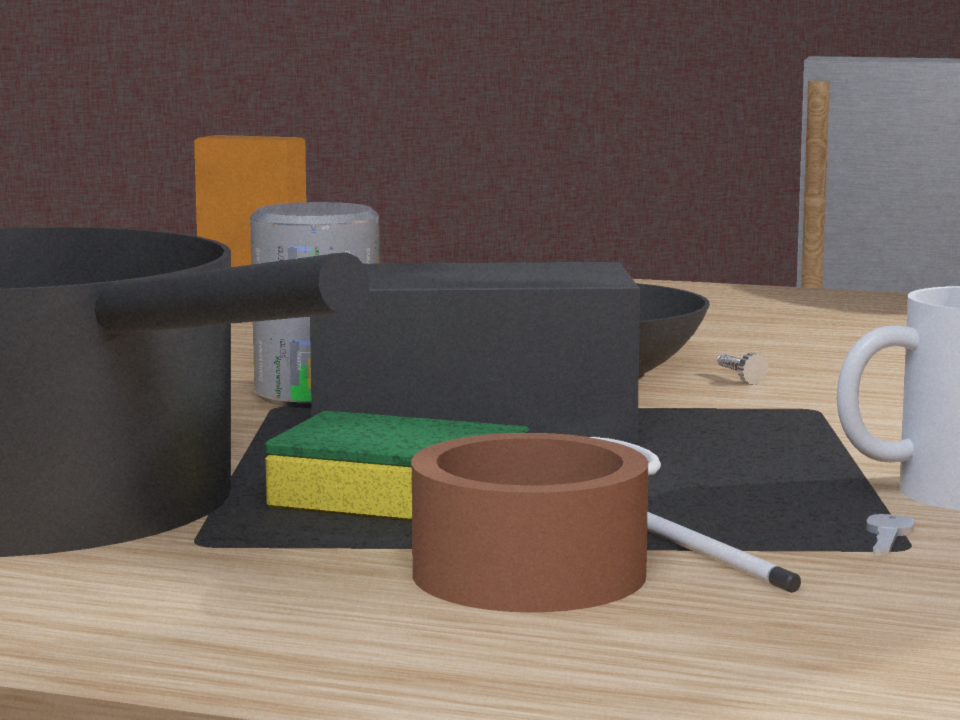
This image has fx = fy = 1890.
In camera coordinates, the spot at (764, 567) has a depth of 76.2 cm.
In camera coordinates, the box at (488, 347) has a depth of 97.6 cm.
In camera coordinates, the mug at (923, 397) has a depth of 87.2 cm.
In camera coordinates, the key at (888, 530) has a depth of 82.6 cm.
In camera coordinates, the spot at (207, 357) has a depth of 84.7 cm.
In camera coordinates, the spot at (33, 288) has a depth of 77.7 cm.
